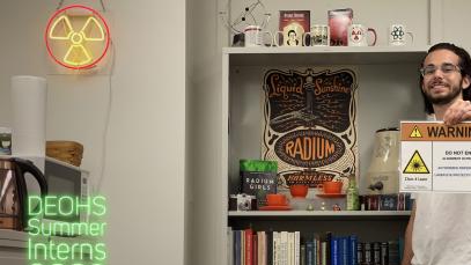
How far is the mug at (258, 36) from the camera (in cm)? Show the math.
Endpoints: (243, 35), (273, 35)
Real size ≈ 12.8 cm
Size in pixels = 273 − 243 = 30 px
Focal length ≈ 680 px
Depth = focal length × real size ÷ size in pixels = 680 × 12.8 ÷ 30 = 290.1 cm
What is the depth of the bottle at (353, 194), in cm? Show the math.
Endpoints: (352, 174), (352, 210)
Real size ≈ 15.7 cm
Size in pixels = 210 − 174 = 36 px
Depth = focal length × real size ÷ size in pixels = 680 × 15.7 ÷ 36 = 296.6 cm
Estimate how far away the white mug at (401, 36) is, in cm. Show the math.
Endpoints: (388, 36), (413, 36)
Real size ≈ 10.9 cm
Size in pixels = 413 − 388 = 25 px
Depth = focal length × real size ÷ size in pixels = 680 × 10.9 ÷ 25 = 296.5 cm
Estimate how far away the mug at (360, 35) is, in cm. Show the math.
Endpoints: (347, 35), (377, 35)
Real size ≈ 12.9 cm
Size in pixels = 377 − 347 = 30 px
Depth = focal length × real size ÷ size in pixels = 680 × 12.9 ÷ 30 = 292.4 cm
